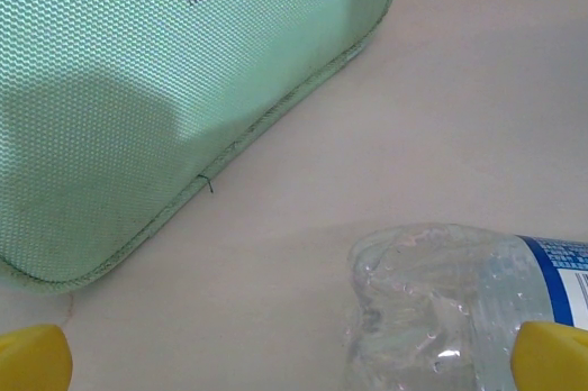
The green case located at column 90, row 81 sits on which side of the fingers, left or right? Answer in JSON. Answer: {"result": "left"}
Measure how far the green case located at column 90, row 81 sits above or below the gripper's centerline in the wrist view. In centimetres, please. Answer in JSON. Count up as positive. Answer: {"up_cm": 4.1}
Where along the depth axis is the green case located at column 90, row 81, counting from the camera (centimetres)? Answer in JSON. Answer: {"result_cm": 13.5}
